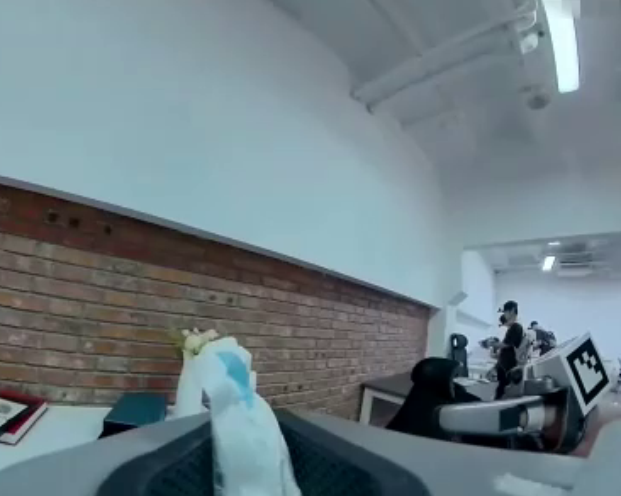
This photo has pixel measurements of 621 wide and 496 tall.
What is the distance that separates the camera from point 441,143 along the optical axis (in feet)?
9.220

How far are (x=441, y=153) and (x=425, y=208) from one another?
2.885 feet

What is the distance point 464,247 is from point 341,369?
2.243 metres

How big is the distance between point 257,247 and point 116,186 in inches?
22.74

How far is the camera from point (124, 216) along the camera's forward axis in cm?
77.0

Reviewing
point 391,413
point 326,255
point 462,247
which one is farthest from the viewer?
point 462,247

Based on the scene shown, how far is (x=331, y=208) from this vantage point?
1.431m

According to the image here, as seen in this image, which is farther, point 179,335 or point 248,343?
point 248,343

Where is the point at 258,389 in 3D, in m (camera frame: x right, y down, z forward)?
(-0.225, 0.673, 1.080)

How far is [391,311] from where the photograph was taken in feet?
7.045

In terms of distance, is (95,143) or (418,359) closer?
(95,143)

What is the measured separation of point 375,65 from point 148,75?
5.970 feet

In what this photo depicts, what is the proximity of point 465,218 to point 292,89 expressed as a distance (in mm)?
2614

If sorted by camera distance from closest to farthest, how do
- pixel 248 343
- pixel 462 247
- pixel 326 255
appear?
pixel 248 343 < pixel 326 255 < pixel 462 247

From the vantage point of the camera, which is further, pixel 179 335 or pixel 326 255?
pixel 326 255

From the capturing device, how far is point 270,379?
114.1 centimetres

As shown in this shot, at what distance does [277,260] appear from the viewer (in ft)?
4.197

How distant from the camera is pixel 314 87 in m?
1.535

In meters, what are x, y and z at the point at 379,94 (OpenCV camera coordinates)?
(0.571, -1.204, 1.951)

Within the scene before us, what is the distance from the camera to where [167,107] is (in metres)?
0.812

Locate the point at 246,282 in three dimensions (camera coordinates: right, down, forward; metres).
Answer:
(-0.285, 0.155, 1.124)

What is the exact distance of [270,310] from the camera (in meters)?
1.203

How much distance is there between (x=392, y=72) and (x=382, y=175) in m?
0.767
